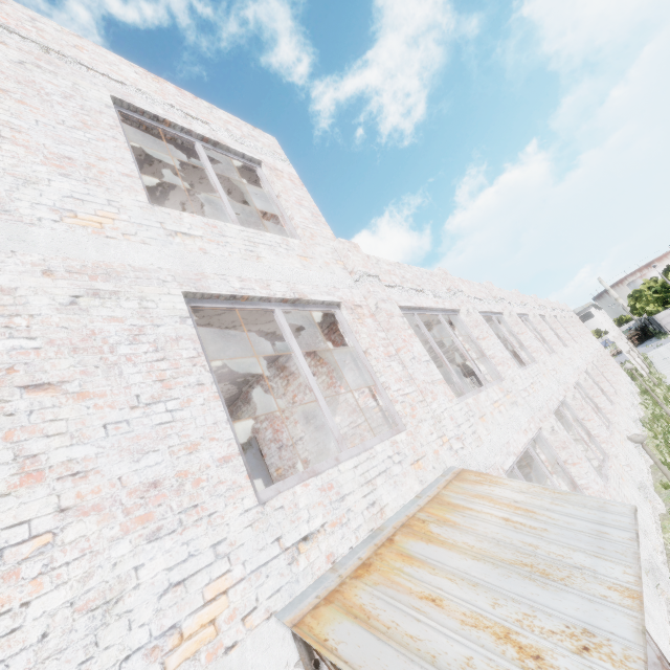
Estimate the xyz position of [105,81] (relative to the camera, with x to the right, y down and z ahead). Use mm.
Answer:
(-3277, -3620, 4777)

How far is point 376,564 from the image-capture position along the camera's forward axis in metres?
2.78

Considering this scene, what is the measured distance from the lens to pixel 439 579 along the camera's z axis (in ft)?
8.45

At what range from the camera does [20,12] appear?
14.6 ft

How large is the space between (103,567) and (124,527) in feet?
0.71

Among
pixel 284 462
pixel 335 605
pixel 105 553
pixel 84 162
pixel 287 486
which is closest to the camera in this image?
pixel 105 553

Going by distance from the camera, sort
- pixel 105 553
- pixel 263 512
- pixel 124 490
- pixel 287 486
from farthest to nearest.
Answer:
pixel 287 486 → pixel 263 512 → pixel 124 490 → pixel 105 553

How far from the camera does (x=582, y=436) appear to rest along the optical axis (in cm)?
1023

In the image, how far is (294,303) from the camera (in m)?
4.77

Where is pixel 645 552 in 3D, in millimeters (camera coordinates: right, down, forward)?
(6504, 4552, 7020)

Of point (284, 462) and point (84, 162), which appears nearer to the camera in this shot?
point (84, 162)

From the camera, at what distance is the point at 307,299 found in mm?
4855

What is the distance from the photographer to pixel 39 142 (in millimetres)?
3400

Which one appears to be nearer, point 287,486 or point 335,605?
point 335,605

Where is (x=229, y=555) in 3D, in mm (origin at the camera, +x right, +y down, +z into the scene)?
(-743, 1557, 2367)

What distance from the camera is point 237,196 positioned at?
24.4ft

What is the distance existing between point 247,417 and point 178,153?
562 centimetres

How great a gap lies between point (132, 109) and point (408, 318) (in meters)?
7.00

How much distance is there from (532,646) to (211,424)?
262cm

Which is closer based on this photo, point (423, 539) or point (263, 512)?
point (263, 512)

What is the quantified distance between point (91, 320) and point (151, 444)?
3.71 ft

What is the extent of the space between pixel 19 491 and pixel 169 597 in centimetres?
106

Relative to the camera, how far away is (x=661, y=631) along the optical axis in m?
5.84
